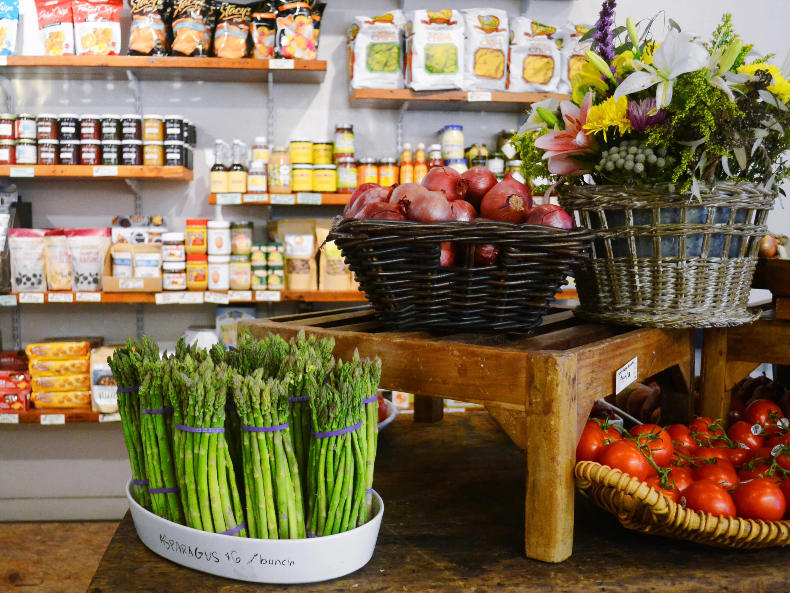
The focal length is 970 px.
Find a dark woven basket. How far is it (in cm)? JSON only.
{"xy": [461, 285], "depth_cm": 145.2}
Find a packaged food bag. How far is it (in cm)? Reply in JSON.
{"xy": [486, 49], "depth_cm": 314.5}
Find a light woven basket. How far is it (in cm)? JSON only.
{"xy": [670, 253], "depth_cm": 152.8}
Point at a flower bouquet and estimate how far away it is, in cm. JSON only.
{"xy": [666, 171], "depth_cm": 152.9}
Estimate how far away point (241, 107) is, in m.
3.49
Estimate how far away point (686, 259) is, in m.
1.52
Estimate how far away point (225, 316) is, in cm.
328.7
